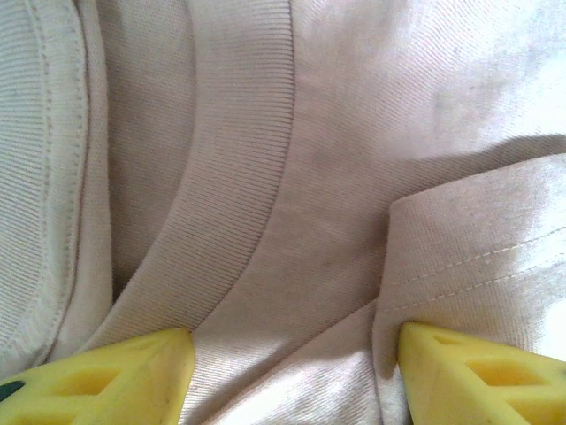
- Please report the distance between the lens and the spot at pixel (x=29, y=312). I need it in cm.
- roughly 8.5 centimetres
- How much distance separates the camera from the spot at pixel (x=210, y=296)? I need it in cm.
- roughly 8.9 centimetres
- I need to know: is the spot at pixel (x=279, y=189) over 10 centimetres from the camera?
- no
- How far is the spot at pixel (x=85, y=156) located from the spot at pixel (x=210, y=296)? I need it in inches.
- roughly 1.8 inches
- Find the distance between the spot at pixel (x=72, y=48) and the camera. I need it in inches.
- roughly 2.9 inches
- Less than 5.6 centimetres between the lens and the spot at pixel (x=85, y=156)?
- no
